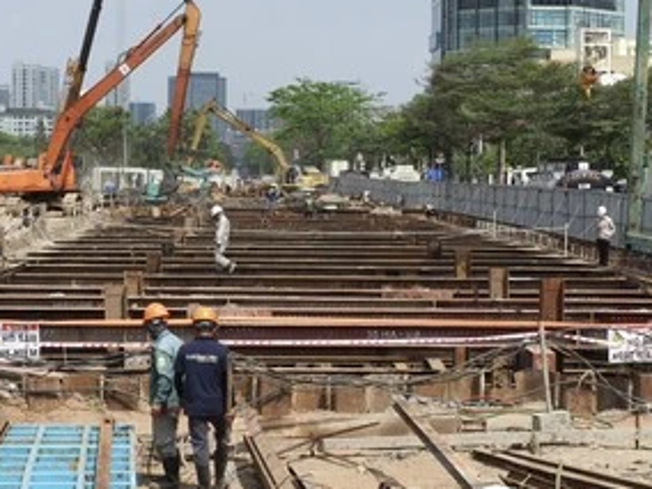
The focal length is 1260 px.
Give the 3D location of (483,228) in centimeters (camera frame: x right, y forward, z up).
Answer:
(507, 4096, 52)

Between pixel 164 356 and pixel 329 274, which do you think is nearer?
pixel 164 356

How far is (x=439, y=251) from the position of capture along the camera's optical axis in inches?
1015

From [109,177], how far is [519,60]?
2568 cm

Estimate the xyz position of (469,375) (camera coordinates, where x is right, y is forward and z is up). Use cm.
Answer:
(148, 1316, -136)

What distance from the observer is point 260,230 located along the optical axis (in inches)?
1347

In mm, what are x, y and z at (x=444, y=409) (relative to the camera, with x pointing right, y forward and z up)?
(1179, 12693, -1654)

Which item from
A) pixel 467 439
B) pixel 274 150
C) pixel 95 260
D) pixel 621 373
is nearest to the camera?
pixel 467 439

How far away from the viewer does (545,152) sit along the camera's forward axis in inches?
2756

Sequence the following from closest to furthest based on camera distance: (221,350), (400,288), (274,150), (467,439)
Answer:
(221,350)
(467,439)
(400,288)
(274,150)

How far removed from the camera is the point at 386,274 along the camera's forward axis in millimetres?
21861

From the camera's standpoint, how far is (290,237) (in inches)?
1220

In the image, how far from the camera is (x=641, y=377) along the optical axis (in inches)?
559

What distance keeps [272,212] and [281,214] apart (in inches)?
47.4

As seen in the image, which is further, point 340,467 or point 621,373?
point 621,373

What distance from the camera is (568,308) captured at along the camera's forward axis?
17939 millimetres

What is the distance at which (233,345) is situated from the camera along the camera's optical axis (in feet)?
47.2

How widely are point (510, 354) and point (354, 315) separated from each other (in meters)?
3.15

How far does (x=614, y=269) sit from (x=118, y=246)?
10287mm

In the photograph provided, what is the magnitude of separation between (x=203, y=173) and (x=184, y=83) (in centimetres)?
1550

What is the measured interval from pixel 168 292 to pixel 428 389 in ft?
20.3

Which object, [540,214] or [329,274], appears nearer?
[329,274]

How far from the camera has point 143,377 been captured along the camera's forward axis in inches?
534
